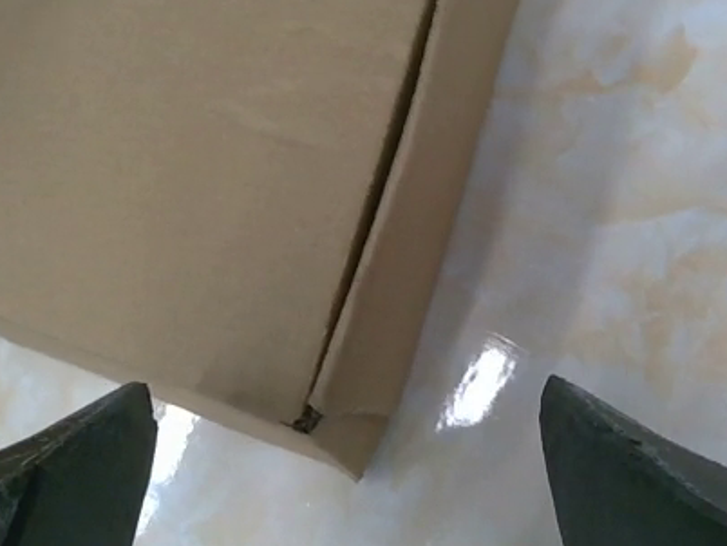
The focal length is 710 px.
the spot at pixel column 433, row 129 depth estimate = 17 centimeters
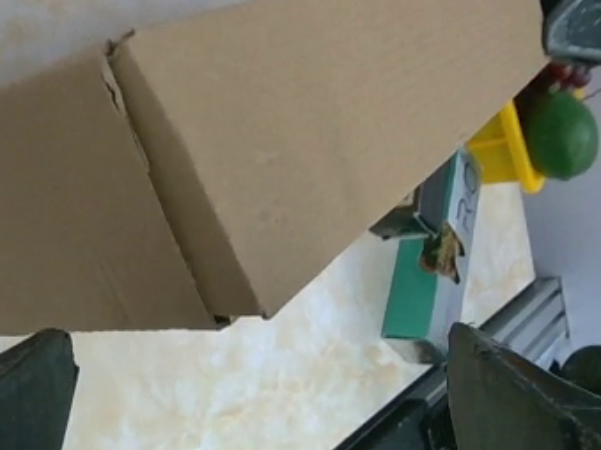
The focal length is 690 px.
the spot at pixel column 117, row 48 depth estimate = 13 centimeters
